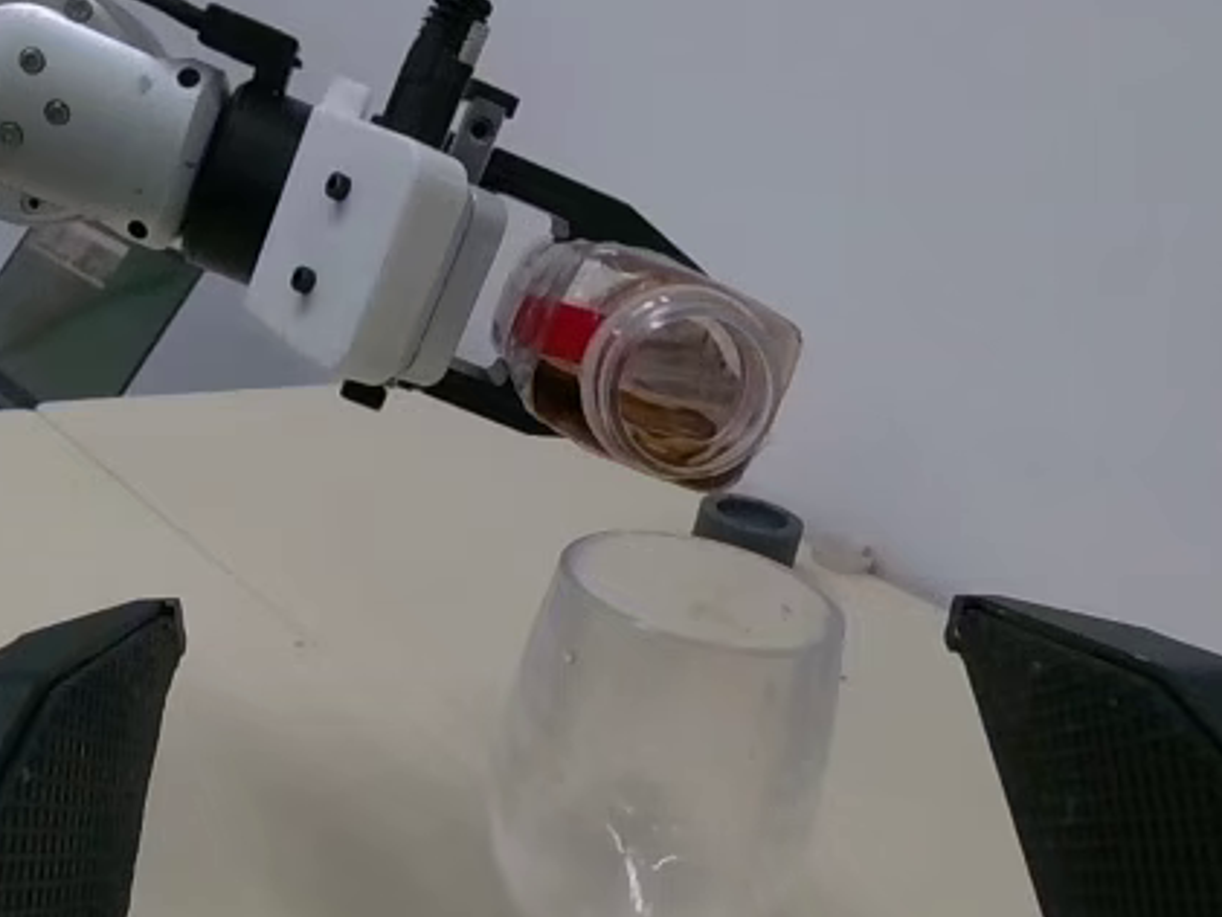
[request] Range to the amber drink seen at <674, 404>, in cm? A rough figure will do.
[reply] About 24 cm
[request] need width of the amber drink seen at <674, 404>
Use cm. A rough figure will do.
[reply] About 4 cm
